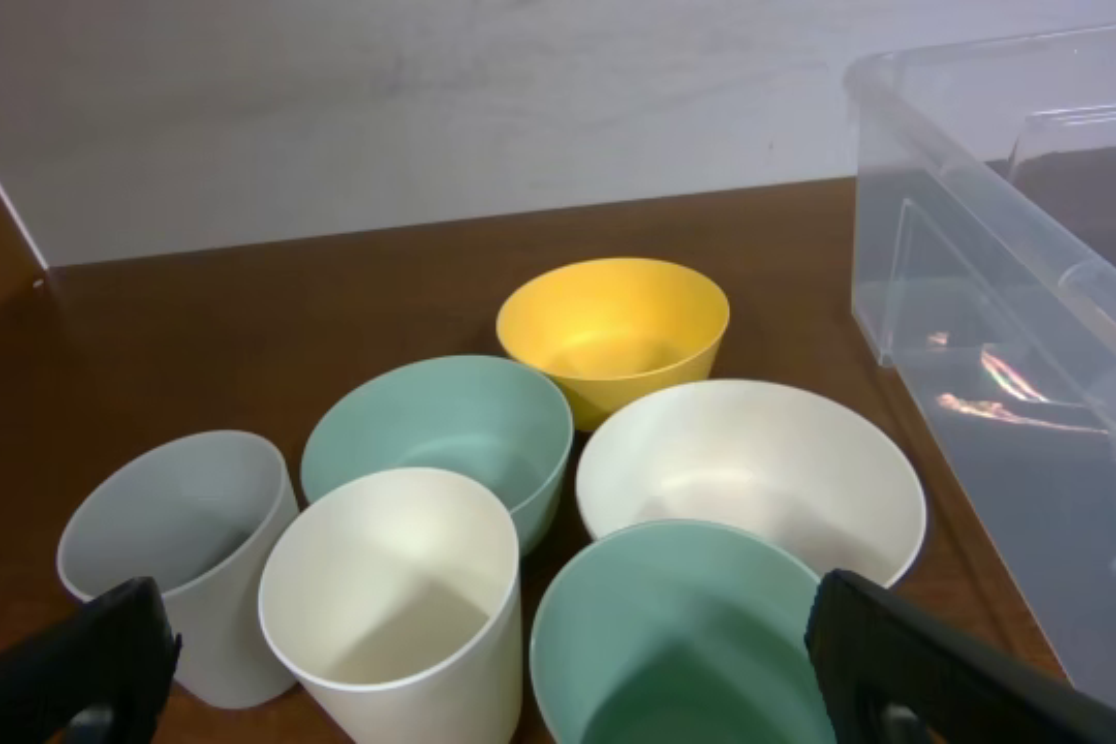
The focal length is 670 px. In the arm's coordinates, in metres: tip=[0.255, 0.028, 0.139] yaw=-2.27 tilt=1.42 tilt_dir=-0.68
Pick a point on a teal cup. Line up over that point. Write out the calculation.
Teal cup: pixel (668, 658)
Going straight down, the gripper lands: below the picture
Offset right in the picture ~ 0.037 m
Offset up in the picture ~ 0.064 m
Picture right, in the arm's axes = (cos(yaw), sin(yaw)) = (cos(-2.27), sin(-2.27)) = (-0.644, -0.765)
Picture up, in the arm's axes = (-sin(yaw), cos(yaw)) = (0.765, -0.644)
Move = offset right * picture right + offset up * picture up = 0.037 * (-0.644, -0.765) + 0.064 * (0.765, -0.644) = (0.025, -0.070) m
Goal = tip + move = (0.255, 0.028) + (0.025, -0.070) = (0.280, -0.042) m
Distance to move = sqrt(0.025**2 + (-0.070)**2) = 0.074 m
Already lined up (within 0.02 m)? 0.074 >= 0.02, so no
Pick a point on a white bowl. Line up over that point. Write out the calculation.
White bowl: pixel (736, 453)
Going straight down, the gripper lands: below the picture
Offset right in the picture ~ 0.087 m
Offset up in the picture ~ 0.164 m
Picture right, in the arm's axes = (cos(yaw), sin(yaw)) = (cos(-2.27), sin(-2.27)) = (-0.644, -0.765)
Picture up, in the arm's axes = (-sin(yaw), cos(yaw)) = (0.765, -0.644)
Move = offset right * picture right + offset up * picture up = 0.087 * (-0.644, -0.765) + 0.164 * (0.765, -0.644) = (0.069, -0.172) m
Goal = tip + move = (0.255, 0.028) + (0.069, -0.172) = (0.324, -0.144) m
Distance to move = sqrt(0.069**2 + (-0.172)**2) = 0.185 m
Already lined up (within 0.02 m)? 0.185 >= 0.02, so no
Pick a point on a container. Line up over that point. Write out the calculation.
Container: pixel (1007, 125)
Going straight down, the gripper lands: below the picture
Offset right in the picture ~ 0.261 m
Offset up in the picture ~ 0.298 m
Picture right, in the arm's axes = (cos(yaw), sin(yaw)) = (cos(-2.27), sin(-2.27)) = (-0.644, -0.765)
Picture up, in the arm's axes = (-sin(yaw), cos(yaw)) = (0.765, -0.644)
Move = offset right * picture right + offset up * picture up = 0.261 * (-0.644, -0.765) + 0.298 * (0.765, -0.644) = (0.060, -0.392) m
Goal = tip + move = (0.255, 0.028) + (0.060, -0.392) = (0.315, -0.364) m
Distance to move = sqrt(0.060**2 + (-0.392)**2) = 0.397 m
Already lined up (within 0.02 m)? 0.397 >= 0.02, so no
